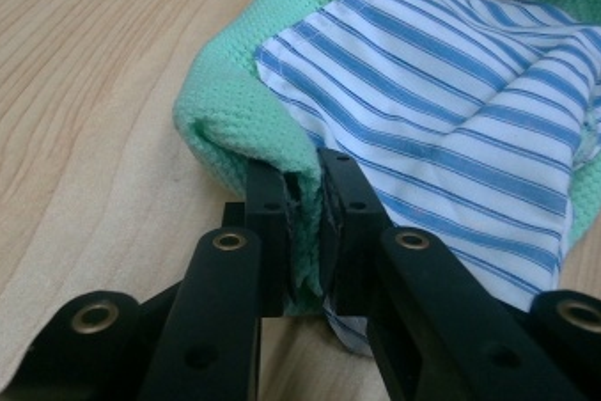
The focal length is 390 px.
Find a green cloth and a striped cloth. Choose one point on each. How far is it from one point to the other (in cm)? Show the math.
Green cloth: at (236, 125), depth ≈ 9.3 cm
Striped cloth: at (437, 78), depth ≈ 11.8 cm
Difference across the image ≈ 6.2 cm
Depth difference = 11.8 - 9.3 = 2.5 cm
Total distance = √(difference across the image² + depth difference²) = √(6.2² + 2.5²) = 6.7 cm
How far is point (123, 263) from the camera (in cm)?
10.5
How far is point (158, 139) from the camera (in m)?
0.123
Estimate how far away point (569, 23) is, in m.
0.147
